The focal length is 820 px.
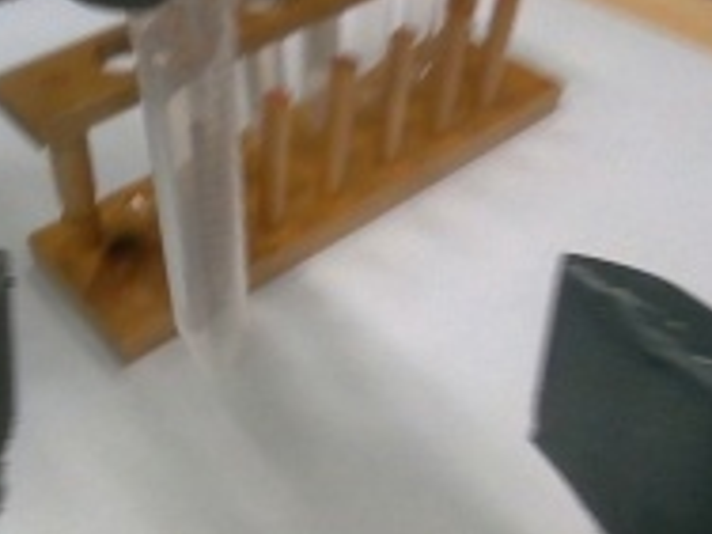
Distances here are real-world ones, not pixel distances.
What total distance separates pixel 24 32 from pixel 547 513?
35.8 cm

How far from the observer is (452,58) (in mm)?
331

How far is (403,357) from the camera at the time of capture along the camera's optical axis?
0.952 feet

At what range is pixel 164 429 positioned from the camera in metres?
0.259

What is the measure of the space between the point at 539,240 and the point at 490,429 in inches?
3.73

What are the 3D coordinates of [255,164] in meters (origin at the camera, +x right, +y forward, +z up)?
(-0.041, 0.330, 0.041)

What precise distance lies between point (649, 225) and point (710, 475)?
0.940ft

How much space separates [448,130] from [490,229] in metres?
0.047

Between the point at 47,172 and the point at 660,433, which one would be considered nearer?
the point at 660,433

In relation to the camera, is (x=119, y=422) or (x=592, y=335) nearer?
(x=592, y=335)

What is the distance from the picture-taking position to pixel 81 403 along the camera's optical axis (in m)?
0.262

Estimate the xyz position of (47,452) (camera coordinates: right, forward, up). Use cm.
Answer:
(-9.8, 24.8, -5.9)

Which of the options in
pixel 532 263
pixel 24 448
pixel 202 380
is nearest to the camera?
pixel 24 448

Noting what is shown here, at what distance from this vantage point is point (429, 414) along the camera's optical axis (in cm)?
27.4

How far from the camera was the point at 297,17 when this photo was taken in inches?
11.31

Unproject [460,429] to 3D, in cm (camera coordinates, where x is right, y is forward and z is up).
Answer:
(3.1, 27.2, -5.2)

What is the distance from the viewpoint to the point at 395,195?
13.33 inches

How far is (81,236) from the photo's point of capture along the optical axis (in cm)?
28.9

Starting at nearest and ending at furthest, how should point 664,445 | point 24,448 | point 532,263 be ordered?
point 664,445, point 24,448, point 532,263

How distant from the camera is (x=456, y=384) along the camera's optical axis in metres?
0.285

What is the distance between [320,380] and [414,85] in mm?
155

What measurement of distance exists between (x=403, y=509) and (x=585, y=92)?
24.4 cm

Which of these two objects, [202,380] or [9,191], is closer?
[202,380]
